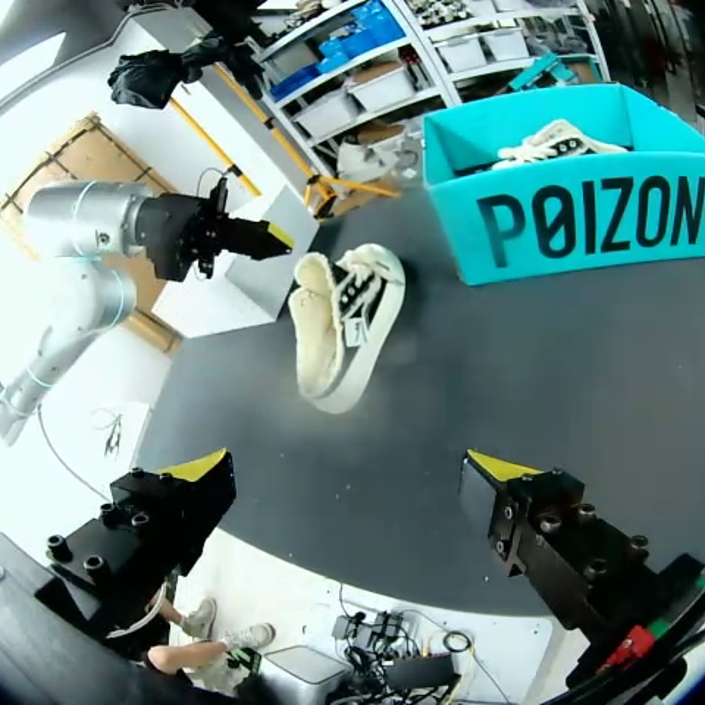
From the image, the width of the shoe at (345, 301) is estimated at 5 inches.
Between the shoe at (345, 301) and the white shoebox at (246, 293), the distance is 9 inches.
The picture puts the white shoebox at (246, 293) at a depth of 21 inches.
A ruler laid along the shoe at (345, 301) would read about 9 inches.
